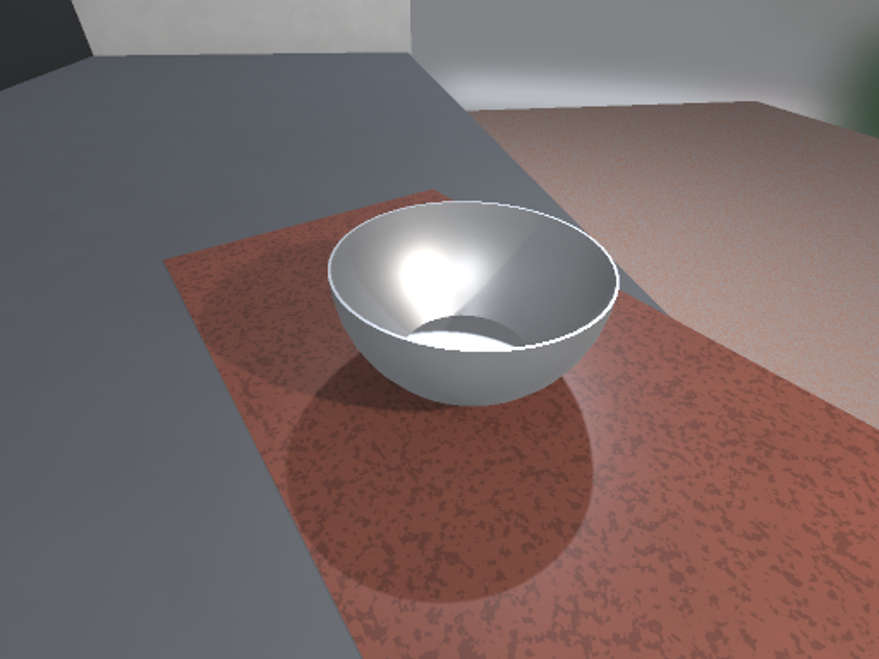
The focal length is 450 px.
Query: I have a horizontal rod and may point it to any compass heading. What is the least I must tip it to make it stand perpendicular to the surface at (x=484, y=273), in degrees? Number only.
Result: 34
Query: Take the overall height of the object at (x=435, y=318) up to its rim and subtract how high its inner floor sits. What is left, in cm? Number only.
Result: 7.3
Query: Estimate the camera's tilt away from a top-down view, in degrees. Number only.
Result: 51
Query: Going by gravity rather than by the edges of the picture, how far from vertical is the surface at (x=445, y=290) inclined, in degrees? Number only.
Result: 41
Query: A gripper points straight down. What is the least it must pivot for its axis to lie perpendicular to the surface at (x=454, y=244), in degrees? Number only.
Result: 71
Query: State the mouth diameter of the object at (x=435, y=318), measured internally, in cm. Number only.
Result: 15.8
